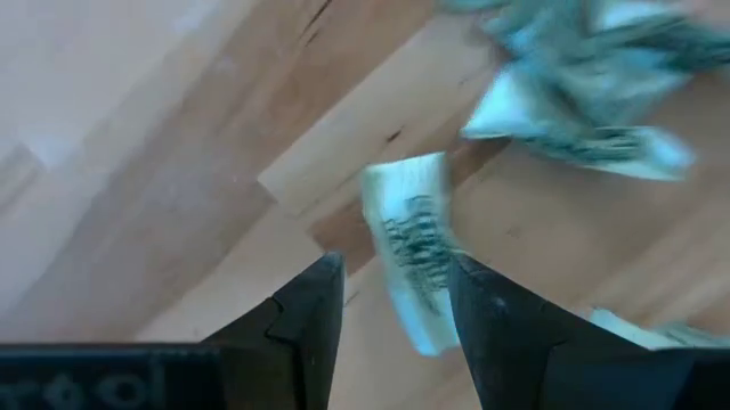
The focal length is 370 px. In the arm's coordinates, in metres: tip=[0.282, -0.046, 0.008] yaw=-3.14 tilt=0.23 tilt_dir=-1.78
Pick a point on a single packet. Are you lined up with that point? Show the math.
Single packet: pixel (424, 325)
Going straight down, the gripper lands at: (399, 267)
Error right in the image: about 0.009 m
Error up in the image: about -0.019 m
Image right, in the arm's axes = (cos(yaw), sin(yaw)) = (cos(-3.14), sin(-3.14)) = (-1.000, -0.002)
Image up, in the arm's axes = (-sin(yaw), cos(yaw)) = (0.002, -1.000)
Move = error right * image right + error up * image up = 0.009 * (-1.000, -0.002) + (-0.019) * (0.002, -1.000) = (-0.009, 0.019) m
Goal = tip + move = (0.282, -0.046) + (-0.009, 0.019) = (0.273, -0.027) m
Distance to move = sqrt((-0.009)^2 + 0.019^2) = 0.021 m
Lined up (within 0.02 m)? 0.021 >= 0.02, so no
